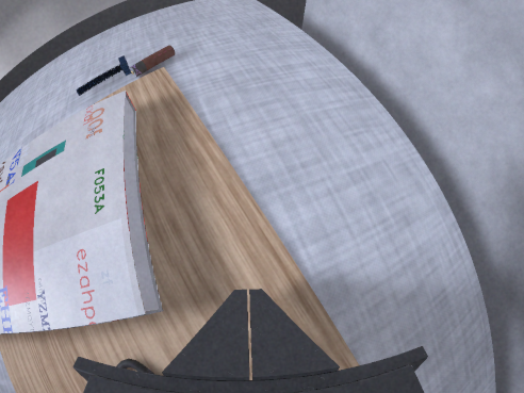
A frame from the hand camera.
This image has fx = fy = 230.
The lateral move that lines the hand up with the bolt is 15.2 cm left.
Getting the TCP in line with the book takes 11.6 cm left and 2.7 cm up.
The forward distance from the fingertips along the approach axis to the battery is 15.9 cm.
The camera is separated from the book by 10.8 cm.
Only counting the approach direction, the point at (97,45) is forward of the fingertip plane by 26.2 cm.
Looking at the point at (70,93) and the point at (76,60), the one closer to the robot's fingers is the point at (70,93).
